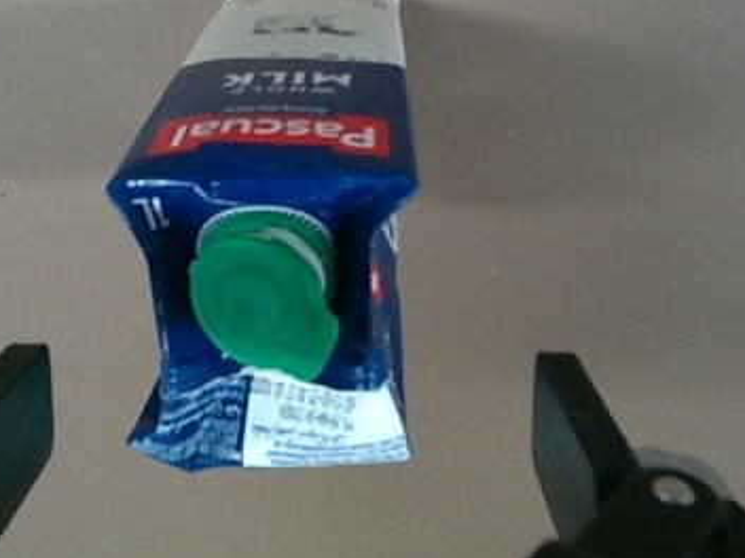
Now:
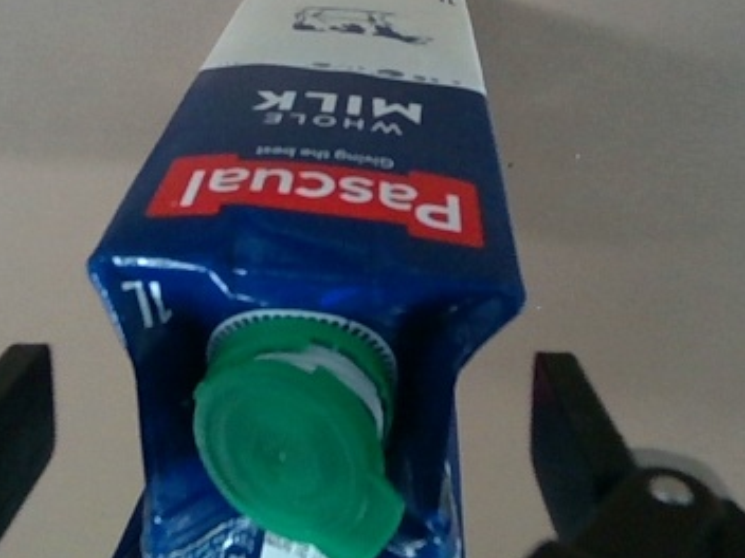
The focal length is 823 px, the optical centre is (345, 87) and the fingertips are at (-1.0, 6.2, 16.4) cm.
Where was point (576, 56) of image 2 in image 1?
[508, 49]
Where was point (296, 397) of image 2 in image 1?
[260, 259]
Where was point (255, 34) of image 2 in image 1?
[222, 40]
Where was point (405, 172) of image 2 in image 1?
[335, 115]
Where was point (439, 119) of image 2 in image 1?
[364, 82]
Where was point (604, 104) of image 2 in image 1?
[528, 86]
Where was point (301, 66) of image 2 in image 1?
[258, 56]
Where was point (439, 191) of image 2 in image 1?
[360, 125]
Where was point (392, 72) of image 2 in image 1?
[330, 56]
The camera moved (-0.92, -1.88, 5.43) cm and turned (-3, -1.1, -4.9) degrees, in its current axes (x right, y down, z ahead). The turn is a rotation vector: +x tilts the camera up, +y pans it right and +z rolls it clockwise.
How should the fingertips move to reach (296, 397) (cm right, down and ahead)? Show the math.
In image 1: (260, 259)
Lens distortion: small
Corrected for the turn = (260, 259) rotated by (3, 1.1, 4.9) degrees = (264, 207)
Shift in y = 207 - 397 = -190 px
Pixels from centre = 207 - 87 = 120 px
Depth = (focal length · move down - pixels from centre · move ahead) / shift = (823 · (-1.88) - 120 · 5.43) / (-190) = (-1547.24 - 651.6) / (-190) = -2198.84 / (-190) = 11.6 cm
Right of the camera = (x - centre x) · depth / focal length = (296 - 345) · 11.6 / 823 = -0.7 cm
Down from the camera = (y - centre y) · depth / focal length = (397 - 87) · 11.6 / 823 = 4.4 cm
Offset = (right, down, depth) - fingertips = (-0.7, 4.4, 11.6) - (-1.0, 6.2, 16.4) = (0.3, -1.8, -4.8) cm
Would closing now pinch that exact spot? no
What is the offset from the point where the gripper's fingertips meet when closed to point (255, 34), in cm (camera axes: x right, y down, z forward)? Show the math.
In image 1: (222, 40)
Lens distortion: small
Corrected for the turn = (222, 40) rotated by (3, 1.1, 4.9) degrees = (244, -13)
Shift in y = -13 - 34 = -47 px
Pixels from centre = -13 - 87 = -100 px
Depth = (focal length · move down - pixels from centre · move ahead) / shift = (823 · (-1.88) - (-100) · 5.43) / (-47) = (-1547.24 - (-543)) / (-47) = -1004.24 / (-47) = 21.4 cm
Right of the camera = (x - centre x) · depth / focal length = (255 - 345) · 21.4 / 823 = -2.3 cm
Down from the camera = (y - centre y) · depth / focal length = (34 - 87) · 21.4 / 823 = -1.4 cm
Offset = (right, down, depth) - fingertips = (-2.3, -1.4, 21.4) - (-1.0, 6.2, 16.4) = (-1.3, -7.6, 5.0) cm
Would closing now pinch that exact spot? no
